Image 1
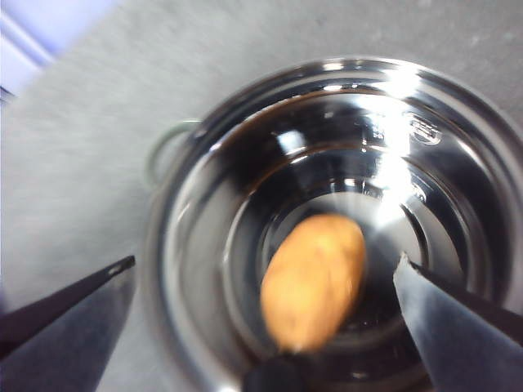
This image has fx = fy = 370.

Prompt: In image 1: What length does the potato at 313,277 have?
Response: Looks like 9.3 centimeters.

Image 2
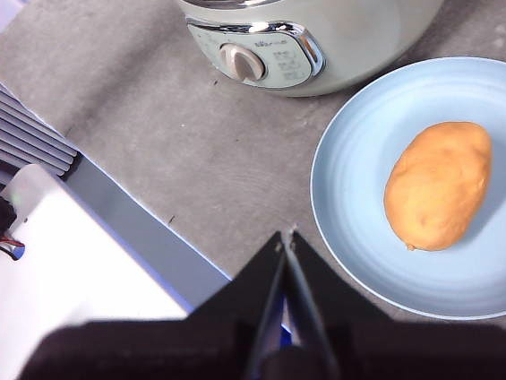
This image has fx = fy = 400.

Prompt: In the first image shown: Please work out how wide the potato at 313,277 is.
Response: Just about 6.1 centimeters.

